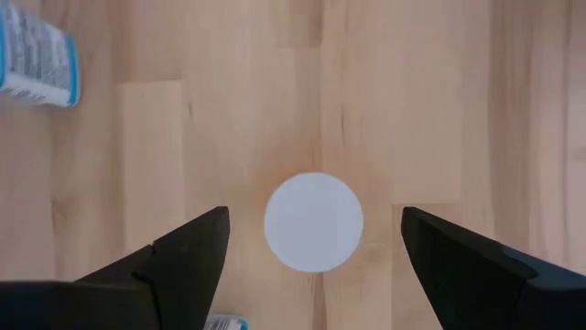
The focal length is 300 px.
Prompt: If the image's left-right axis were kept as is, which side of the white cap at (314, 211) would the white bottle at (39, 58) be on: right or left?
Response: left

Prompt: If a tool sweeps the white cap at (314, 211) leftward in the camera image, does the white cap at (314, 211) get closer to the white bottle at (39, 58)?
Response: yes

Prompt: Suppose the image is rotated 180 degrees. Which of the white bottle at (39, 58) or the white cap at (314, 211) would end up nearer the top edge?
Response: the white cap

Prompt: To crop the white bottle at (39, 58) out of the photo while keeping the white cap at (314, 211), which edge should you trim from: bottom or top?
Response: top

